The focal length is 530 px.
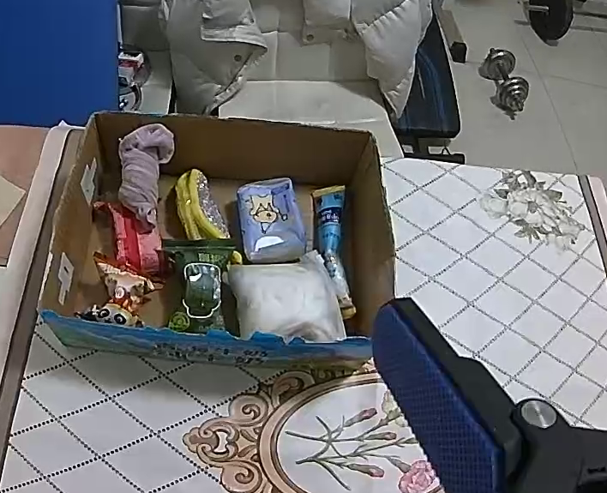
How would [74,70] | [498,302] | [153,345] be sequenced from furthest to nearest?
[74,70], [498,302], [153,345]

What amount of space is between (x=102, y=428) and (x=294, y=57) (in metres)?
0.90

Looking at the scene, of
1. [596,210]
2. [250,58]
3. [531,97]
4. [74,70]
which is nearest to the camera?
[596,210]

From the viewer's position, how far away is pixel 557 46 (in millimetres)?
2188

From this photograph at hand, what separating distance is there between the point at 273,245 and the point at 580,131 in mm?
1828

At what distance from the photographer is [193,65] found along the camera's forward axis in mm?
1065

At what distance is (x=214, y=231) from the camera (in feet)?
1.91

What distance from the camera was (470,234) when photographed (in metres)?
0.69

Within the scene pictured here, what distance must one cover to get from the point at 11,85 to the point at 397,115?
86.7 cm

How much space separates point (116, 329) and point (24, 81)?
736 millimetres

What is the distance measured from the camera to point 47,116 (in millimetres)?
948

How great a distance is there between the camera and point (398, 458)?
0.54 metres

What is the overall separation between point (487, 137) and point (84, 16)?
4.607 feet

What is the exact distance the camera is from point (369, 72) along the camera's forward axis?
1.14 meters

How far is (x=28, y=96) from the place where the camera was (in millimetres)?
928

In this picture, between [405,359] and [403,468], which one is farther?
[403,468]

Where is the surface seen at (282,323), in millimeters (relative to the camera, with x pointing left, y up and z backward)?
(19, -76, -518)

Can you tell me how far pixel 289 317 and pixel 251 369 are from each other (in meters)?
0.08

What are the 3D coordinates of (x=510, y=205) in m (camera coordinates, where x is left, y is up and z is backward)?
(-0.307, 0.047, -0.733)

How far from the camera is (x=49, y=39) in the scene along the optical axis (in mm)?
910

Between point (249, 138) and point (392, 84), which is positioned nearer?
point (249, 138)

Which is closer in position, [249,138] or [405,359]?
[405,359]

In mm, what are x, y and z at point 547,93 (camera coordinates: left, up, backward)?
(-1058, 564, -1987)
